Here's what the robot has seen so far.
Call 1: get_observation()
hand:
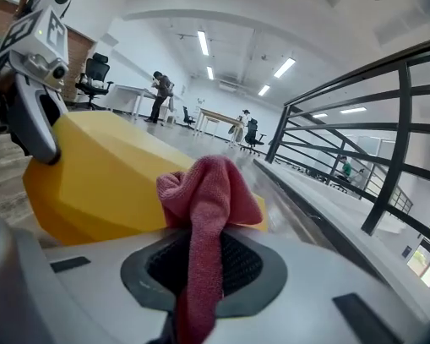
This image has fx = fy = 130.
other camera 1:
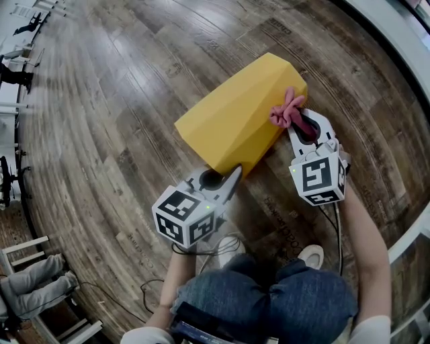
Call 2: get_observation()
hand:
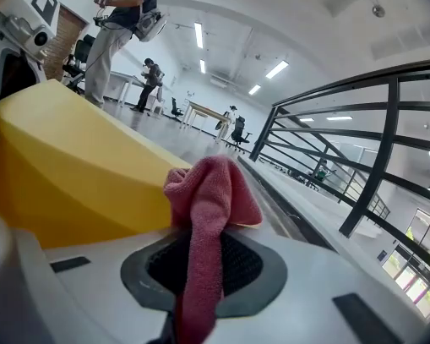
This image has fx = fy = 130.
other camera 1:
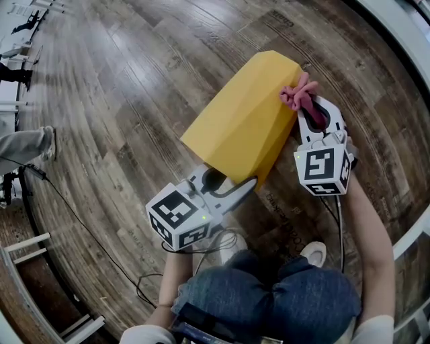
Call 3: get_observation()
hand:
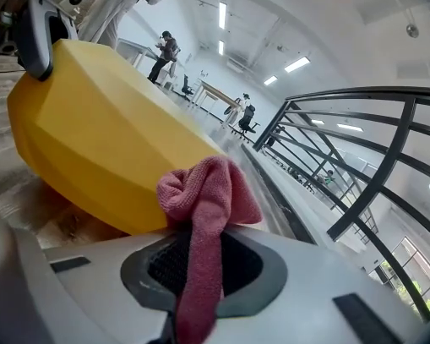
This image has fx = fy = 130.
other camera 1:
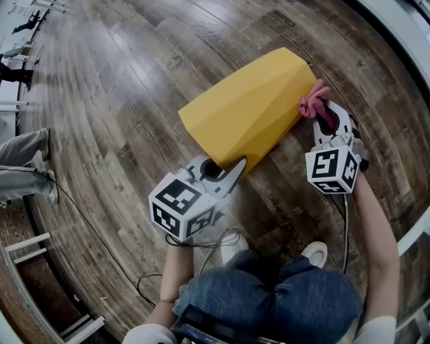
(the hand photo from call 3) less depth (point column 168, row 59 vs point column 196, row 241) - point column 196, row 241
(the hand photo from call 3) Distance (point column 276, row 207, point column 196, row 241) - 0.71 meters
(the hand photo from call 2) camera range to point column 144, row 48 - 2.45 meters
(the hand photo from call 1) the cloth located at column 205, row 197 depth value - 0.09 meters
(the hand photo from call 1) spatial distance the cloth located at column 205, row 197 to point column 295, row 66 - 5.27 meters
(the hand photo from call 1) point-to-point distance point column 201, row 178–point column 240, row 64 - 5.69 meters
